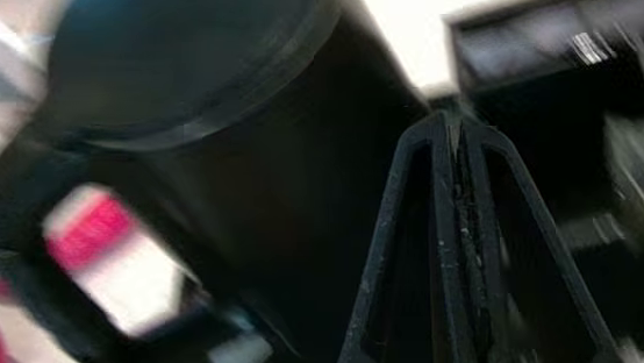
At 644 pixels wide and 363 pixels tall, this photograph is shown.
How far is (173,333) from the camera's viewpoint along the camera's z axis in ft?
1.157

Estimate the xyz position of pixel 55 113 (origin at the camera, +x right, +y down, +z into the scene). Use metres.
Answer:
(-0.086, -0.022, 0.256)

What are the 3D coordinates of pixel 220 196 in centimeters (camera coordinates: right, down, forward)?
(-3.4, 0.5, 26.1)

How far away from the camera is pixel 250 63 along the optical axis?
0.788ft

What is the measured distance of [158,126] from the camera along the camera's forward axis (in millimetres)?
240

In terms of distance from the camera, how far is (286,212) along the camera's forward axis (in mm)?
273

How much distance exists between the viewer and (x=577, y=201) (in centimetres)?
37.1

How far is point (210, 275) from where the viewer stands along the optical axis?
30.4cm

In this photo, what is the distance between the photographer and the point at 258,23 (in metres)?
0.249

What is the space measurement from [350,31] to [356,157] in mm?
46

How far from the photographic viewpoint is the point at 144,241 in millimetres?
487

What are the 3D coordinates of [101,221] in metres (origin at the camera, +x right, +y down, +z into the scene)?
(-0.135, 0.025, 0.484)

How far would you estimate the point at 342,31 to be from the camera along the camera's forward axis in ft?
0.832

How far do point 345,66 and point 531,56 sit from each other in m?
0.117
